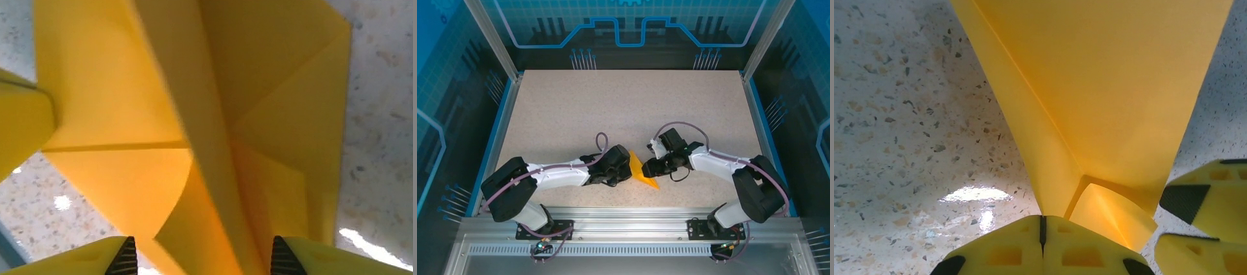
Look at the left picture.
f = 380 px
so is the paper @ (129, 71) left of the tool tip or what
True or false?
true

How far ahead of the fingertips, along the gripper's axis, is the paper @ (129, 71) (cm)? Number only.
5

